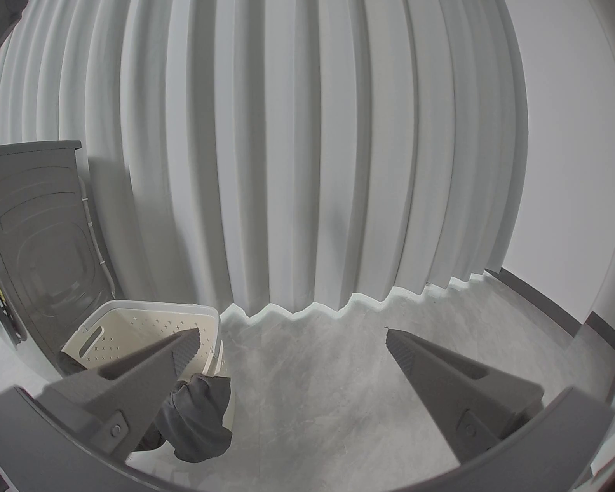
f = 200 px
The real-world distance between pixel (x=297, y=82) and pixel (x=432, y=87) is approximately 60.5cm.
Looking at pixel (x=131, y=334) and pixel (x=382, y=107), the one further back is pixel (x=382, y=107).
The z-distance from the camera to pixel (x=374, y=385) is 61.5cm.
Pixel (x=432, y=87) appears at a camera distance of 64.5cm.
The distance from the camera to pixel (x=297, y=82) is 55.6cm.
